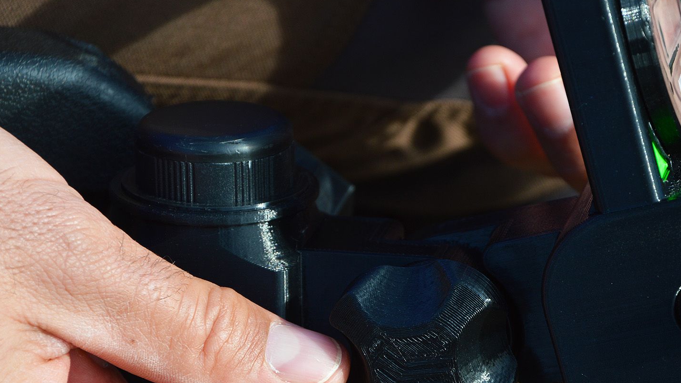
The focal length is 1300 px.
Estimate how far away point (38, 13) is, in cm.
34.6
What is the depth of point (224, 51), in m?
0.383
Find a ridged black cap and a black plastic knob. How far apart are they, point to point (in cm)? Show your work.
Ridged black cap: pixel (215, 154), depth ≈ 29.3 cm
Black plastic knob: pixel (425, 348), depth ≈ 28.9 cm
Offset across the image ≈ 6.4 cm
Depth offset = 29.3 − 28.9 = 0.4 cm
Total distance = √(offset across the image² + depth offset²) = √(6.4² + 0.4²) = 6.4 cm
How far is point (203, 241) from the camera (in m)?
0.300
